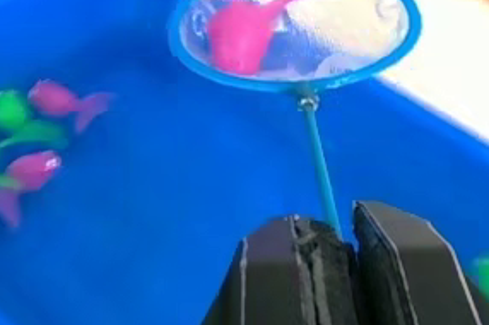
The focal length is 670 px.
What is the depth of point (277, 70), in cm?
19.3
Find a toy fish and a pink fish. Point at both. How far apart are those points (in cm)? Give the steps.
Toy fish: at (35, 168), depth ≈ 29.6 cm
Pink fish: at (50, 98), depth ≈ 31.7 cm
Difference in the image plane ≈ 3.4 cm
Depth difference = 31.7 - 29.6 = 2.1 cm
Straight-line distance = sqrt(difference in the image plane^2 + depth difference^2) = sqrt(3.4^2 + 2.1^2) = 4.0 cm
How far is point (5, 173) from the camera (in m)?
0.295
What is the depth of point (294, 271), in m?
0.070
